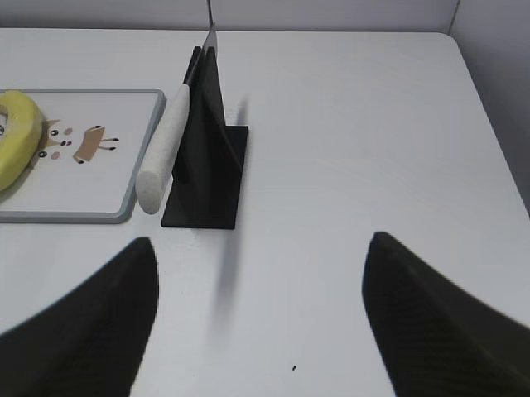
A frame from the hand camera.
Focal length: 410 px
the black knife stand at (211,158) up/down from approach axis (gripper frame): down: 8.3 cm
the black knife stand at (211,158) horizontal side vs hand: left
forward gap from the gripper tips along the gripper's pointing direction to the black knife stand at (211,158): 31.0 cm
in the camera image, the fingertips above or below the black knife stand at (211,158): below
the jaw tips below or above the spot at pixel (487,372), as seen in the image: above
